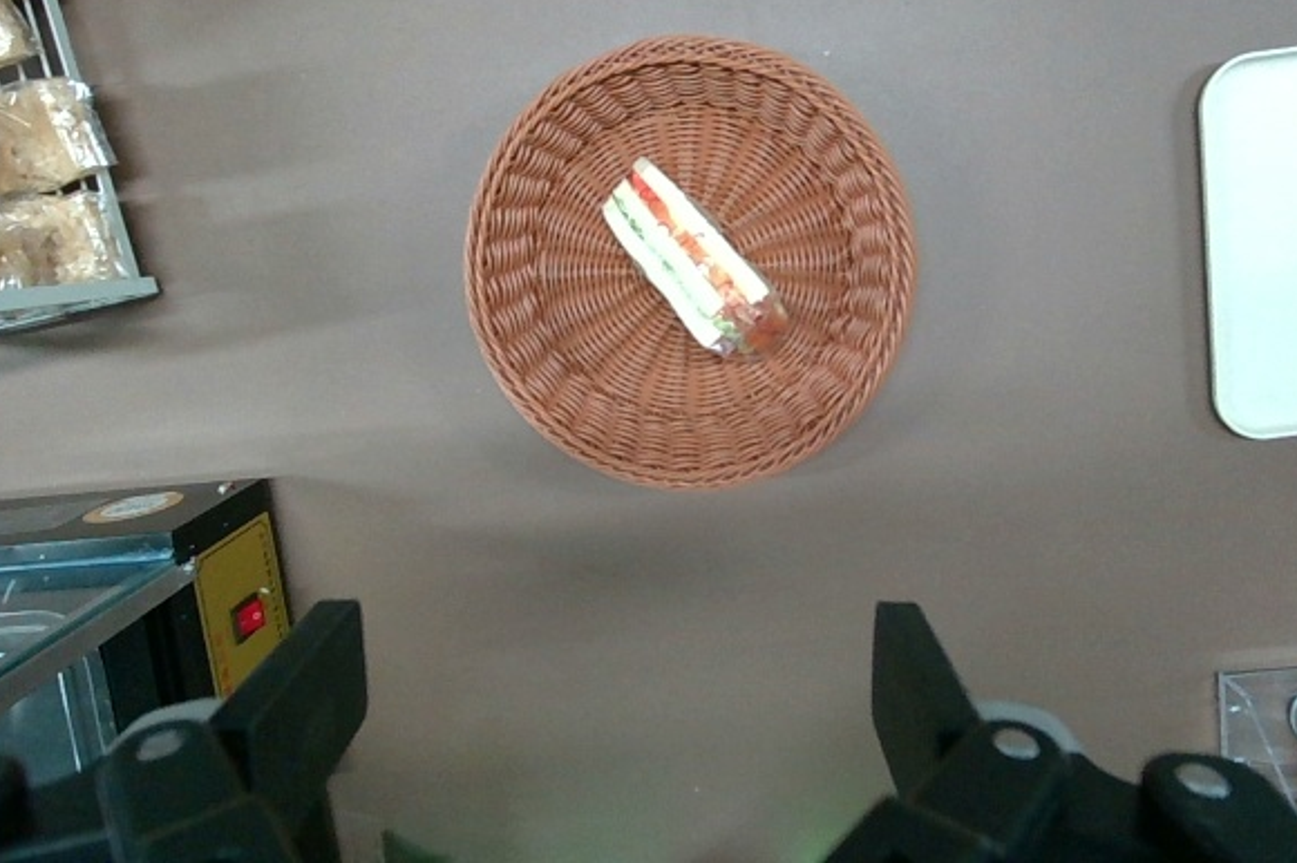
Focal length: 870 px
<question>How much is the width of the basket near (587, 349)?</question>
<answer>28.9 centimeters</answer>
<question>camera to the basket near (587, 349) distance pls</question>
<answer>I'd estimate 61.6 centimeters.</answer>
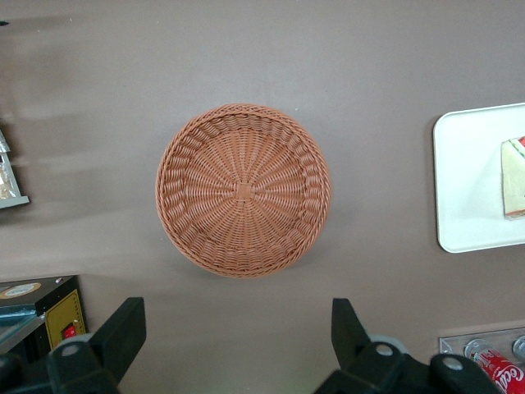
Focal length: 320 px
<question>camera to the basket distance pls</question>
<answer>I'd estimate 57.4 centimeters.</answer>
